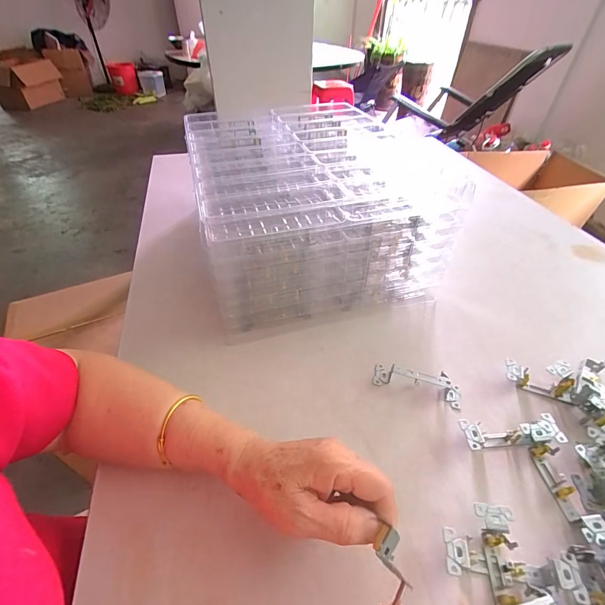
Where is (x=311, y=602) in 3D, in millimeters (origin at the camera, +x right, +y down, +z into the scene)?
(8, 246, 270)

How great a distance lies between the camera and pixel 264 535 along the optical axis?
11.68 inches

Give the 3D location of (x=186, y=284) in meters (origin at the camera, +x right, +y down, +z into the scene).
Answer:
(-0.201, -0.031, 0.570)

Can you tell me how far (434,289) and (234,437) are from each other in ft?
1.330

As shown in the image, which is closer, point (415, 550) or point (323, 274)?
point (415, 550)

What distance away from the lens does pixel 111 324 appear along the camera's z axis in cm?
85.1

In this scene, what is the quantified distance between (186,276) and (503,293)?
0.552m

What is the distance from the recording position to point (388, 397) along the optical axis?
40.8 centimetres

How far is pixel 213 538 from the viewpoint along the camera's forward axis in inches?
11.55

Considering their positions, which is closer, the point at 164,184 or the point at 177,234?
the point at 177,234

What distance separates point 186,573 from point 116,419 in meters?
0.145

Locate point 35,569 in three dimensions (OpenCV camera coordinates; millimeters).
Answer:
(-160, 160, 196)

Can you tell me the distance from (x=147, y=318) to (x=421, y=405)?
16.08 inches

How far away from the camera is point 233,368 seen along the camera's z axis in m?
0.438

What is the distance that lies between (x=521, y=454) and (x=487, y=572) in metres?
0.129

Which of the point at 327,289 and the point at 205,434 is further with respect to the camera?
the point at 327,289

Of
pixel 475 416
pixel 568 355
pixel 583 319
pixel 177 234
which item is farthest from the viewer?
pixel 177 234

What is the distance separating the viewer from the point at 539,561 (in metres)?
0.289

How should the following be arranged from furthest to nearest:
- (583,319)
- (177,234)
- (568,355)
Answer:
(177,234), (583,319), (568,355)

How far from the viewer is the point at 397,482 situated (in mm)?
334

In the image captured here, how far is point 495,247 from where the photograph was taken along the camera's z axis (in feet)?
2.164

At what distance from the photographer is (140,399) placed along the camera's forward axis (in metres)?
0.318

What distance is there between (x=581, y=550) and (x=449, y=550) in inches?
4.27
